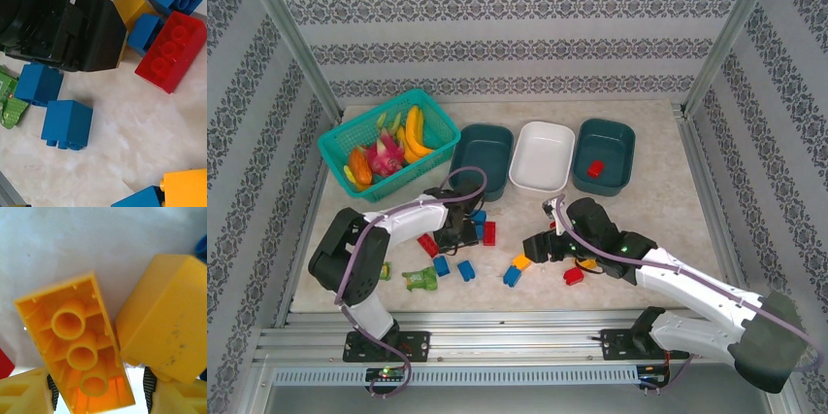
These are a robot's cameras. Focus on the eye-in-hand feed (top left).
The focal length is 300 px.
Width-wise, the legos seen at [67, 124] comes in at 0.04 meters.
The distance from the camera to the legos seen at [67, 124] comes out to 0.27 meters.
